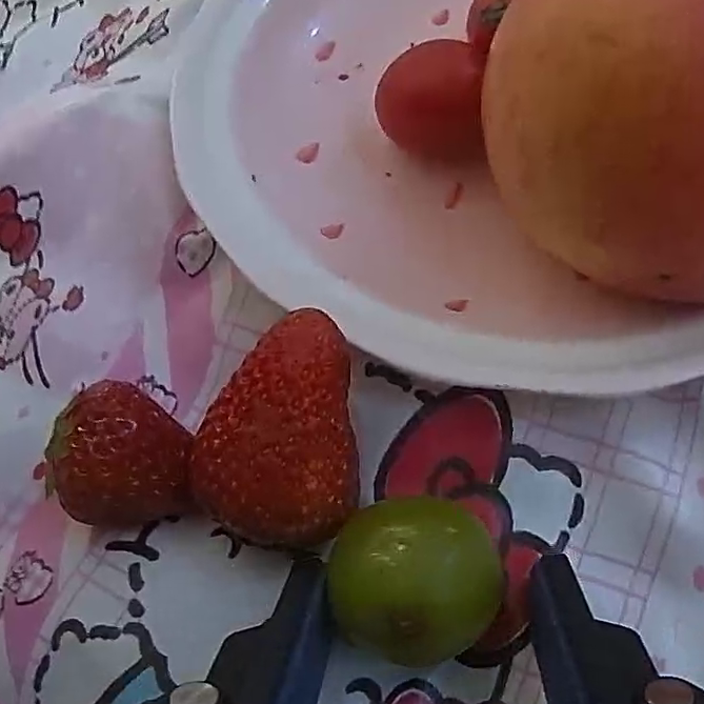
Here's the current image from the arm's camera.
Prompt: Does the green fruit at pixel x=413, y=568 measure over 2 centimeters across?
Response: yes

Prompt: Which is true of the green fruit at pixel x=413, y=568 compared with the plate at pixel x=406, y=250: it is farther from the camera, or it is closer to the camera?
Response: closer

Prompt: The plate at pixel x=406, y=250 is the goal: which vertical direction on screen gets the green fruit at pixel x=413, y=568 there?
Response: up

